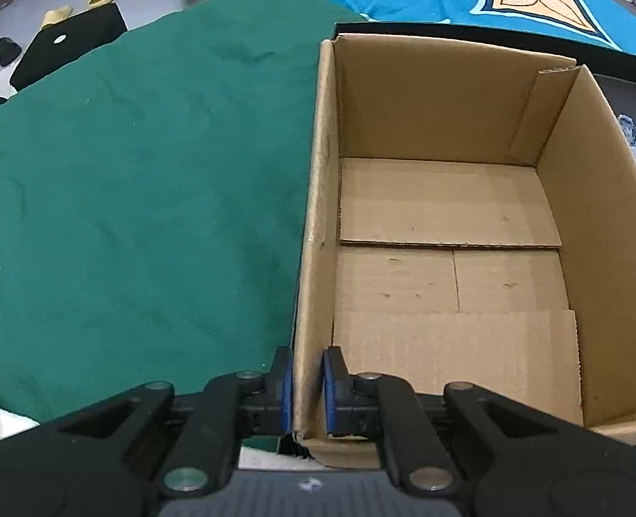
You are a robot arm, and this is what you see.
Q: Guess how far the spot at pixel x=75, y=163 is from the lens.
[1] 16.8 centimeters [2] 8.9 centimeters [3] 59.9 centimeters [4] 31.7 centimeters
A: [4]
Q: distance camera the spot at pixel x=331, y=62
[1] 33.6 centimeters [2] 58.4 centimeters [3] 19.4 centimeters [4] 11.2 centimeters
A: [3]
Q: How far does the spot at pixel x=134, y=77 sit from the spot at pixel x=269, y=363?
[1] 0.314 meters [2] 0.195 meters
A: [1]
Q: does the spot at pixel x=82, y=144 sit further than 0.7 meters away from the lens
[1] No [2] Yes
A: [1]
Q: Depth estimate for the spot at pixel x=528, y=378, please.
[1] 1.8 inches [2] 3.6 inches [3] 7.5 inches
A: [3]
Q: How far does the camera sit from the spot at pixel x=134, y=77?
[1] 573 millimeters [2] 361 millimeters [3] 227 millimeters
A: [2]
